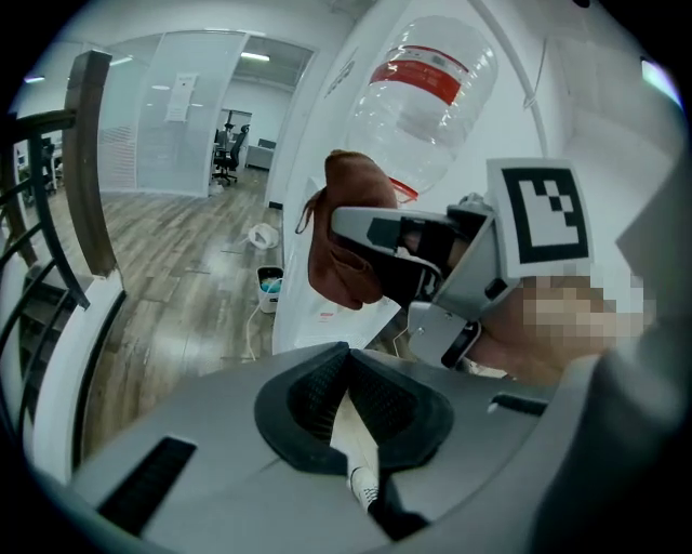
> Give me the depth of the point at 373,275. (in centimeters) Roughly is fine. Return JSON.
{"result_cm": 14}
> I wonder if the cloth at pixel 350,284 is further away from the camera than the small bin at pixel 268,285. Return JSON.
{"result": false}
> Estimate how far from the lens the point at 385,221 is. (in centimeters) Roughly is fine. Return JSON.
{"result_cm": 10}
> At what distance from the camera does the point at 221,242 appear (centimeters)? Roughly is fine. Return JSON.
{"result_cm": 125}
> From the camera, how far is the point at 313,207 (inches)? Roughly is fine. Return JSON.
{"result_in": 6}
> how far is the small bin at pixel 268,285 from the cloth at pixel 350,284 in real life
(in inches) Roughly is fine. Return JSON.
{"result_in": 33}
